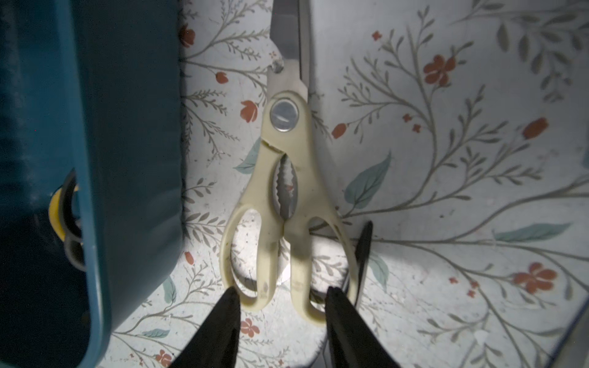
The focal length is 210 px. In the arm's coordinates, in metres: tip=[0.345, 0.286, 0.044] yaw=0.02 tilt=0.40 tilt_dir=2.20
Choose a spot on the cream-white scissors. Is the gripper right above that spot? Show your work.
Cream-white scissors: pixel (287, 129)
Spot straight below the gripper: (296, 267)
Offset right in the image ≈ -0.007 m
Offset up in the image ≈ 0.073 m
Image right, in the arm's axes = (cos(yaw), sin(yaw)) = (cos(0.02), sin(0.02)) = (1.000, 0.020)
Image up, in the arm's axes = (-sin(yaw), cos(yaw)) = (-0.020, 1.000)
Move = offset right × image right + offset up × image up = -0.007 × (1.000, 0.020) + 0.073 × (-0.020, 1.000) = (-0.008, 0.073) m
New position = tip + move = (0.345, 0.286) + (-0.008, 0.073) = (0.337, 0.359) m
Length of the move = √((-0.008)² + 0.073²) = 0.073 m
Lined up (within 0.02 m)? 0.073 ≥ 0.02, so no
